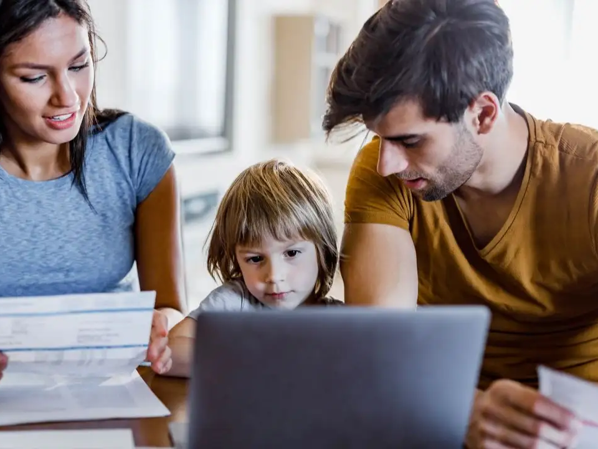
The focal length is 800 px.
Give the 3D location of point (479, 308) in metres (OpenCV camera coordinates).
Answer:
(0.18, 0.08, 0.78)

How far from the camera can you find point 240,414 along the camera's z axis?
77 centimetres

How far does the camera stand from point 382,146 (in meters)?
1.26

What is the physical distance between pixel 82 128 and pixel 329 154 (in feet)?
10.2

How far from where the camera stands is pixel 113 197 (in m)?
1.54

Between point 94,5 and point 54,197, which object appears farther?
point 94,5

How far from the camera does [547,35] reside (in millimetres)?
3699

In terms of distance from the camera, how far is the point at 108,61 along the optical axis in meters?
2.74

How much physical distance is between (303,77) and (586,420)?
332 cm

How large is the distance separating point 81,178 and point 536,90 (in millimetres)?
2759

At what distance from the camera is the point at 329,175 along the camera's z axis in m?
4.51

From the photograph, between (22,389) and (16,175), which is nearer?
(22,389)

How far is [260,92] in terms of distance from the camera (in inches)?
156

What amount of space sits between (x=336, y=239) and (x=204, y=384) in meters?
0.79

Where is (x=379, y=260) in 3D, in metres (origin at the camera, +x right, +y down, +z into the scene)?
(0.14, 0.06, 1.39)

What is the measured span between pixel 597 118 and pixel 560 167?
2.51m

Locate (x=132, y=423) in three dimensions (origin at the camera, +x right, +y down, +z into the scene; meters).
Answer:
(-0.22, 0.26, 1.05)

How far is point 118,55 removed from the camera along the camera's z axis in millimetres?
2780

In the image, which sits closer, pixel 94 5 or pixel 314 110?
pixel 94 5

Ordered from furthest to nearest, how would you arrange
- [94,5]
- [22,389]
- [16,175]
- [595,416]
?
[94,5], [16,175], [22,389], [595,416]

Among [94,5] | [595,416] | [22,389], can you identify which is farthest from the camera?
[94,5]

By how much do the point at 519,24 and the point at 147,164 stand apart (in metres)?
2.67

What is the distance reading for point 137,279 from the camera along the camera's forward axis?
1652 millimetres
